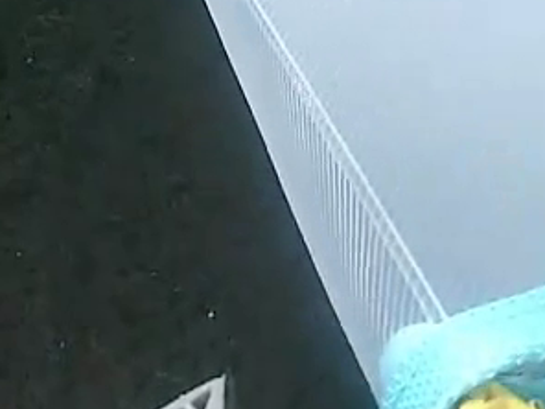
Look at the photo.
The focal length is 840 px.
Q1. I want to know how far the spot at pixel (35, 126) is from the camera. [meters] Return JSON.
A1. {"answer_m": 0.244}

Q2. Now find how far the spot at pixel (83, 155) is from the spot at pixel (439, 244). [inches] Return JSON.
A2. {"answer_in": 4.0}

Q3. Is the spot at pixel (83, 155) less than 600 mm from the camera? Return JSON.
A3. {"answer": true}

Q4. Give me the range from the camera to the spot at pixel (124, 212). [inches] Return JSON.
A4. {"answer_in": 8.8}

